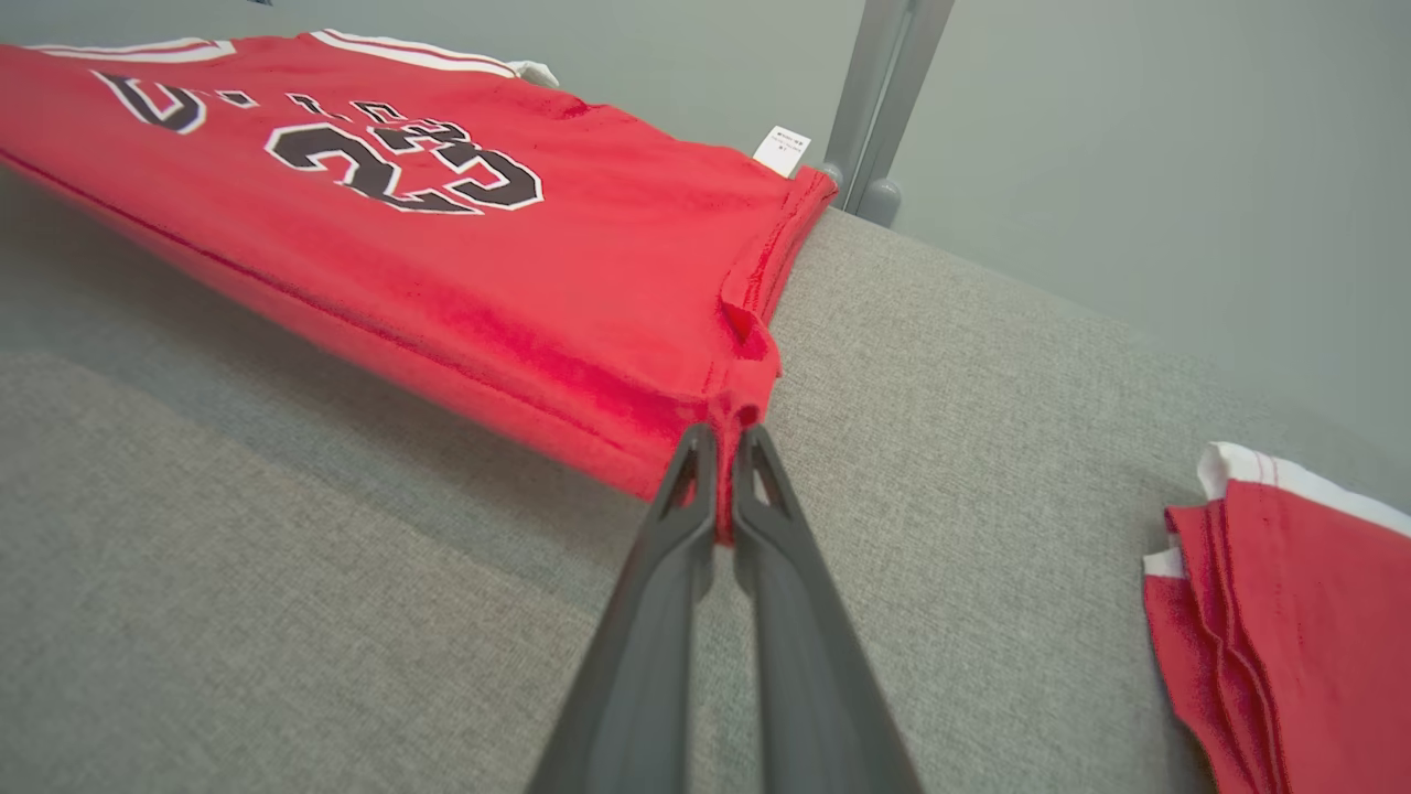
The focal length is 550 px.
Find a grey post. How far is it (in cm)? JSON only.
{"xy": [872, 87], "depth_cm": 53.6}
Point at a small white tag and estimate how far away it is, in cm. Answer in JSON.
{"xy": [781, 149], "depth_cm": 34.2}
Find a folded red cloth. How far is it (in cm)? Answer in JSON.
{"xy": [1301, 617], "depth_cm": 15.2}
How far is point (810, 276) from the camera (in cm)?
26.9
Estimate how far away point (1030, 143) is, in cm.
50.5
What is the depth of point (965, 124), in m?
0.523
